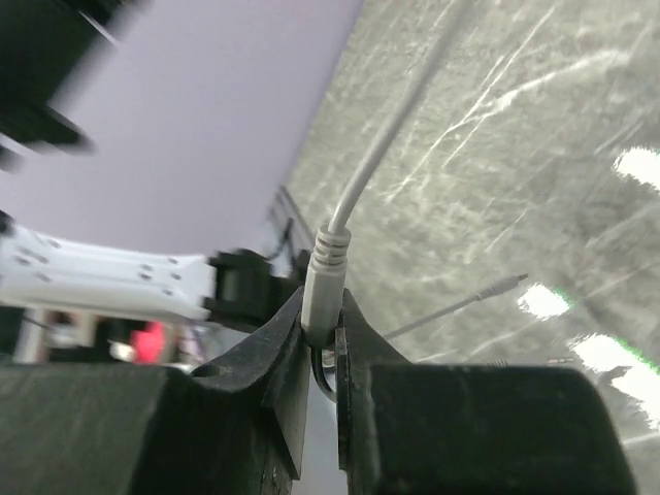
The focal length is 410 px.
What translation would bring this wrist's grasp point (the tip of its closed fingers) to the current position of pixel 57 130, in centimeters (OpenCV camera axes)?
(-11.2, -6.7, 1.9)

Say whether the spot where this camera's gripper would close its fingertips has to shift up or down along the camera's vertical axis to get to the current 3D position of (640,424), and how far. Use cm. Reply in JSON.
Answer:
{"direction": "down", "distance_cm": 7.7}

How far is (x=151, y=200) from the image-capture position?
0.694m

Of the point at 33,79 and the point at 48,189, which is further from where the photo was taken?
the point at 48,189

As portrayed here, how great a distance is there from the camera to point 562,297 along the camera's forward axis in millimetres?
264

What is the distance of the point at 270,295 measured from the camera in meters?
0.482

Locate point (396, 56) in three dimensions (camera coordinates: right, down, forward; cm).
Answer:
(7.4, -23.8, 50.9)

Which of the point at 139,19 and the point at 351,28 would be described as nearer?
the point at 139,19

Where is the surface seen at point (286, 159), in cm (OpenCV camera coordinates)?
(-9.3, -15.5, 73.3)

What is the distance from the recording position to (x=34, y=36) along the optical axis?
0.146 metres

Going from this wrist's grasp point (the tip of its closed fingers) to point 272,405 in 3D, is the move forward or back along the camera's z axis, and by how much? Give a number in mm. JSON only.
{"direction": "back", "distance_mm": 81}

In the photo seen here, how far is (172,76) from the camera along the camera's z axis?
0.609 meters

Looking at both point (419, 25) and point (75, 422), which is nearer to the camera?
point (75, 422)

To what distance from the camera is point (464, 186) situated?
0.361 m

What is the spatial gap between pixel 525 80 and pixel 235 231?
57.7cm

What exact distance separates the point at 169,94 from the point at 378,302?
1.512 feet

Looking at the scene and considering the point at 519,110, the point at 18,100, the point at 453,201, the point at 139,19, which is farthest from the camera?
the point at 139,19

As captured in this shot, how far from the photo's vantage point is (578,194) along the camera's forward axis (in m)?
0.270

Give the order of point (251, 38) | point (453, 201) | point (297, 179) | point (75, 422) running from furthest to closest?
point (297, 179), point (251, 38), point (453, 201), point (75, 422)

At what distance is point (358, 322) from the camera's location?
0.107 metres

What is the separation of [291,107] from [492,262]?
0.489 meters

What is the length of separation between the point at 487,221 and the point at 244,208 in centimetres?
52.2

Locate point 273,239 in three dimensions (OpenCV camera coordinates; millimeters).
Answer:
(-115, -10, 730)

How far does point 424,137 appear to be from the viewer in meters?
0.425

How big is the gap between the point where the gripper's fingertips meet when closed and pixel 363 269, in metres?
0.322

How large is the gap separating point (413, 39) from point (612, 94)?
280 mm

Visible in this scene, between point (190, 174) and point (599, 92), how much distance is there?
1.977ft
